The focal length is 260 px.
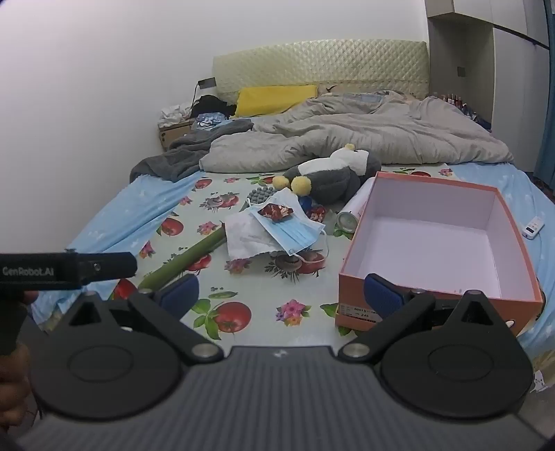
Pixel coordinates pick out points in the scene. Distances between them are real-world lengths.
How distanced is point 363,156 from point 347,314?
1.544 ft

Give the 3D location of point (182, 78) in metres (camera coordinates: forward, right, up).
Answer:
(2.001, -0.903, 1.239)

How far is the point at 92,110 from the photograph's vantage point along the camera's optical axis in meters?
1.190

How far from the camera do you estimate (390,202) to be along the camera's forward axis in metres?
0.572

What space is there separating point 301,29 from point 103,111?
1614 mm

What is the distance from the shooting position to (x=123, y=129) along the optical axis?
58.83 inches

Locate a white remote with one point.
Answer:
[534,227]

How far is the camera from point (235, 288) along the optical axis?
0.478 m

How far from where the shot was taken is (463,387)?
1.39 inches

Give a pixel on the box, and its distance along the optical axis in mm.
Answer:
[350,288], 318 mm

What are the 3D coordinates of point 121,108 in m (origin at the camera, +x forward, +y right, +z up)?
(1.438, -1.112, 0.737)

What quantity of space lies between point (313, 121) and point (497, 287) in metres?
0.908

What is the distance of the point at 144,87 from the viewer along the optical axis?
1.611 meters

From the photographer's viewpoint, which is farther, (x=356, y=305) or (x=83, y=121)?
(x=83, y=121)

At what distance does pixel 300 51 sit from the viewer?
175.9cm

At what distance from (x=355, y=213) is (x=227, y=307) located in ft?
1.077

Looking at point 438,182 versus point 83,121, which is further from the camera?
point 83,121

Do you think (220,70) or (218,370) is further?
(220,70)

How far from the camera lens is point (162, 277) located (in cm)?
49.4
